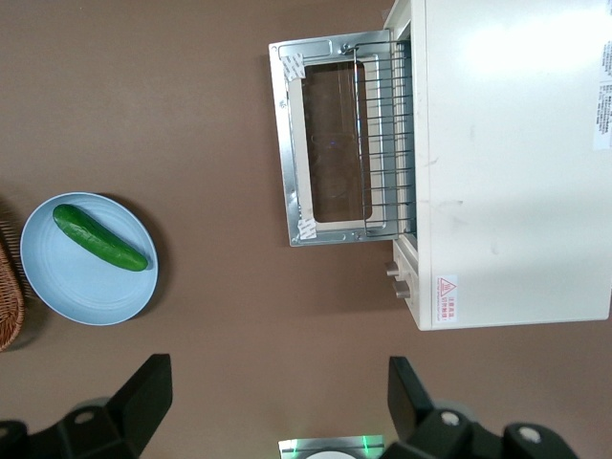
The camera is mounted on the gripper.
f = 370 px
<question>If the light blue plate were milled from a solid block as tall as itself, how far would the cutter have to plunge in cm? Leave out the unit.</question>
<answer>1.6</answer>
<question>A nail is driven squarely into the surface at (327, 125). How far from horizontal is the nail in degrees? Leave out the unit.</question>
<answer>89</answer>
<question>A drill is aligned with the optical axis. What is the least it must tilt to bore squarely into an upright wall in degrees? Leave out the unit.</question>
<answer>76</answer>
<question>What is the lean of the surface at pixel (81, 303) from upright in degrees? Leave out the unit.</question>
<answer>74</answer>
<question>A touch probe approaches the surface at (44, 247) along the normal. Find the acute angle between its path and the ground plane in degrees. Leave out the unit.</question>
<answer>70</answer>
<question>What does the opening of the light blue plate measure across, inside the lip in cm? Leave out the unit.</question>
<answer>20.6</answer>
